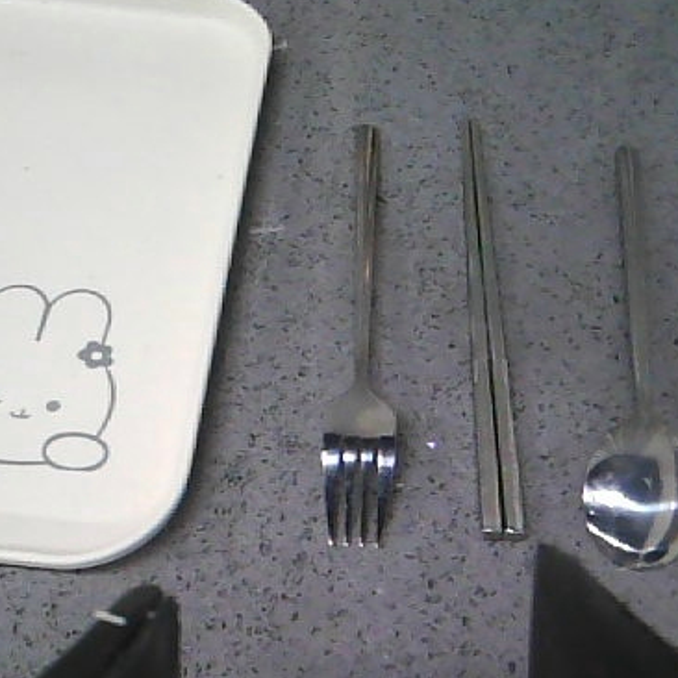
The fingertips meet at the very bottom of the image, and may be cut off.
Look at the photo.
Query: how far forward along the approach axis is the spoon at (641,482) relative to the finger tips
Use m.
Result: 0.175
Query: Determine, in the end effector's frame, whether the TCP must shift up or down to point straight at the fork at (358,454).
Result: down
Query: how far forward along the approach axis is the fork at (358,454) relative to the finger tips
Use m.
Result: 0.175
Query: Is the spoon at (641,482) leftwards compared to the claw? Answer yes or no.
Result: no
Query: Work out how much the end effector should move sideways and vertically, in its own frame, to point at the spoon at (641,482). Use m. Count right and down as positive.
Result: [0.094, 0.061]
